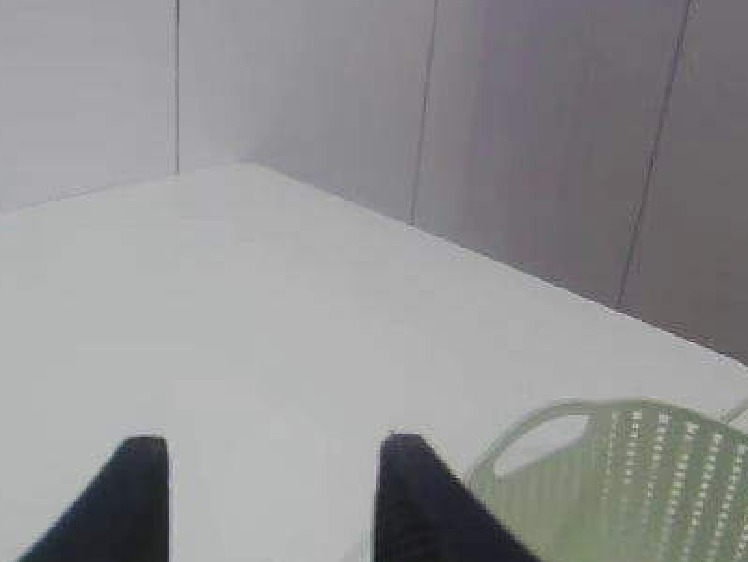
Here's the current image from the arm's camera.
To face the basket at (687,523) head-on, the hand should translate 20.2 centimeters right and 20.3 centimeters down.
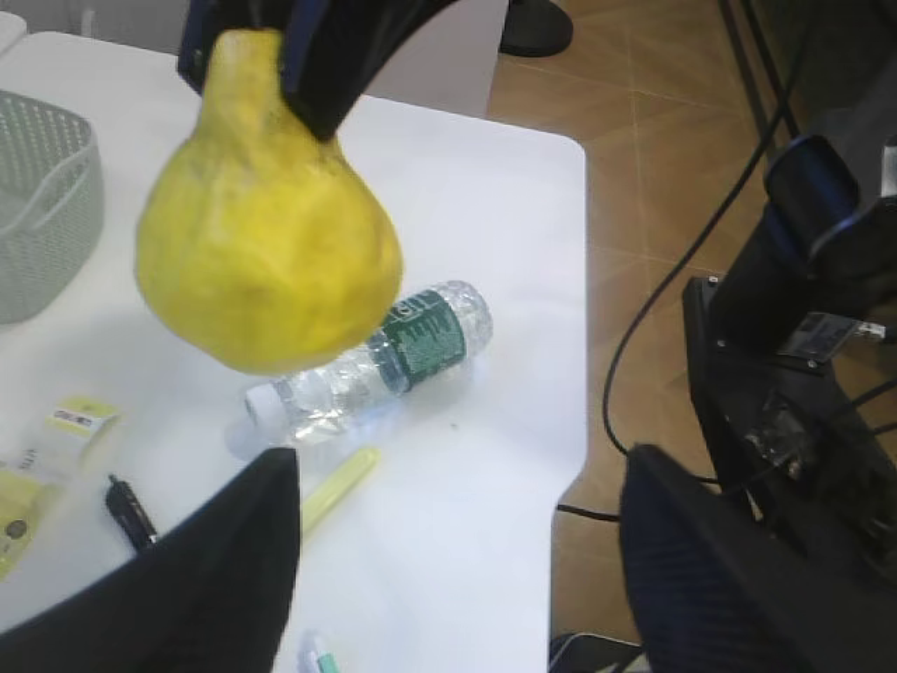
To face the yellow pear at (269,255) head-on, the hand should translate 4.1 centimeters left and 3.1 centimeters up.
